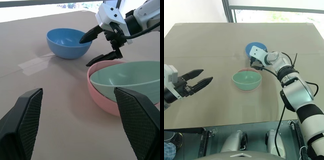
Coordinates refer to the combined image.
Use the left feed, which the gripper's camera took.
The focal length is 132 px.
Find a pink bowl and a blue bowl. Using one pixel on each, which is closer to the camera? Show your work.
Pink bowl: at (107, 100), depth ≈ 20.9 cm
Blue bowl: at (69, 43), depth ≈ 43.1 cm
Compare the depths: 20.9 < 43.1
Answer: pink bowl
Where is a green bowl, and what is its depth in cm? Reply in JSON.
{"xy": [133, 80], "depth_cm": 26.7}
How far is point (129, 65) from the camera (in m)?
0.267
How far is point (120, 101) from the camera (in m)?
0.094
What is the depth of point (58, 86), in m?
0.291
